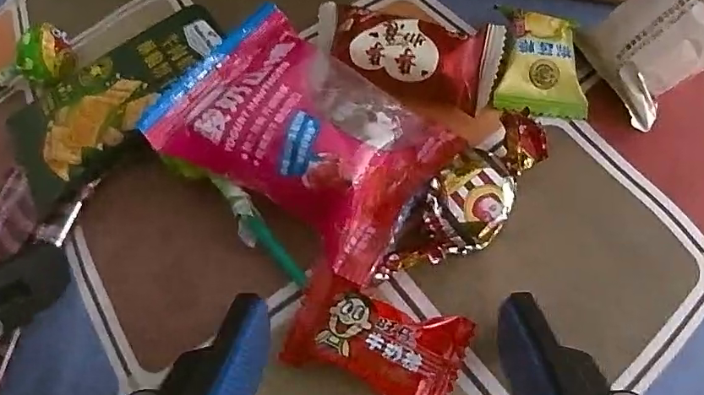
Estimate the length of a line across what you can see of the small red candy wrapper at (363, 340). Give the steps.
Actual span: about 4.1 cm
Edges: (297, 313), (457, 380)
Span in the image = sqrt((457 - 297)^2 + (380 - 313)^2) = 173 px
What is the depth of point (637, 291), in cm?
12.7
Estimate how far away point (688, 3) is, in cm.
13.3
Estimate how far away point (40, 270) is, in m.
0.123
